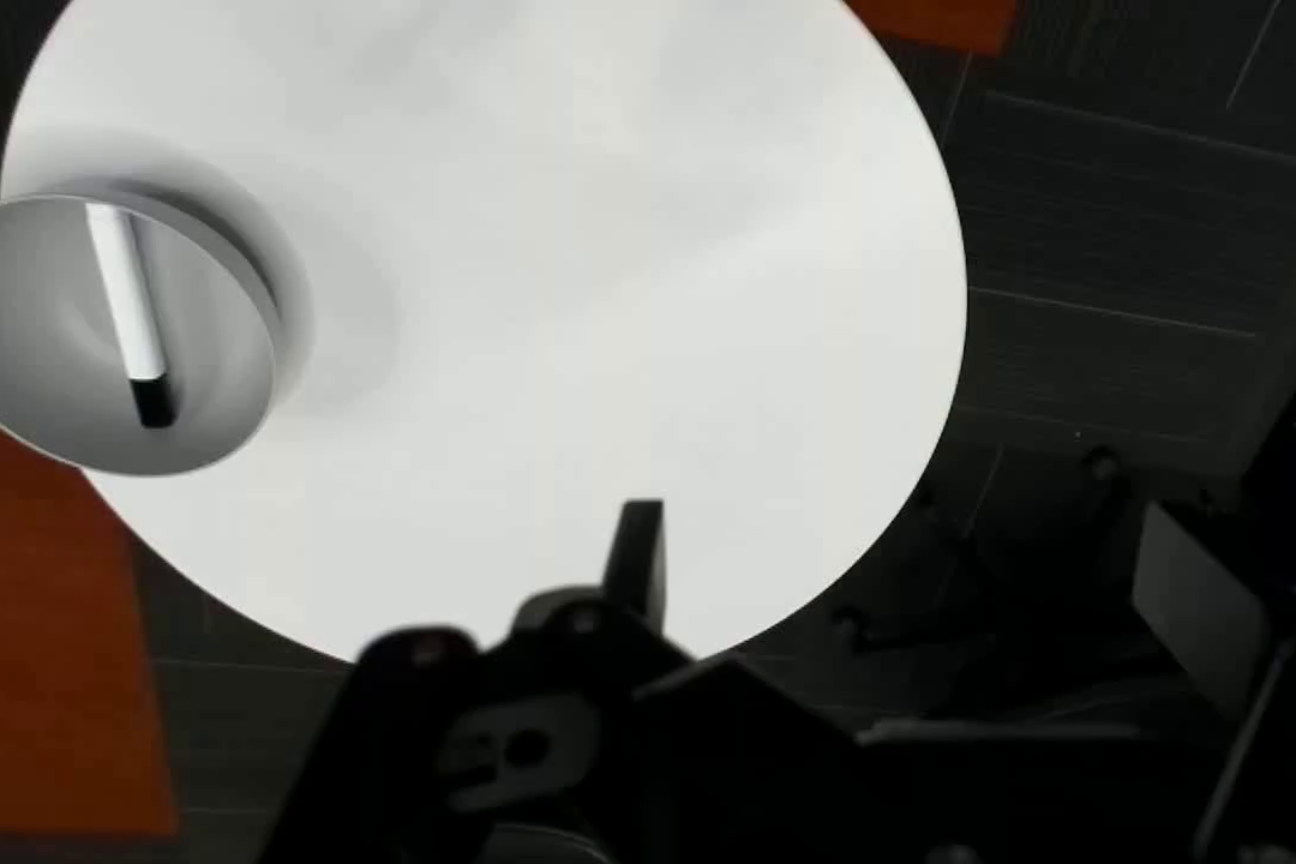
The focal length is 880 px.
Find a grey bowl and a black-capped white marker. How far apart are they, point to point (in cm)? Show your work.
Grey bowl: pixel (43, 336), depth ≈ 52.3 cm
Black-capped white marker: pixel (131, 307), depth ≈ 50.8 cm
Offset across the image ≈ 6.4 cm
Depth offset = 52.3 − 50.8 = 1.5 cm
Straight-line distance = √(offset across the image² + depth offset²) = √(6.4² + 1.5²) = 6.6 cm
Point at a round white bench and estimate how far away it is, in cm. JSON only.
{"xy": [678, 301], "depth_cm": 57.1}
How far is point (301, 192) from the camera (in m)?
0.512
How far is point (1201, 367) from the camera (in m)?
1.442
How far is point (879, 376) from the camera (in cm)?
61.2
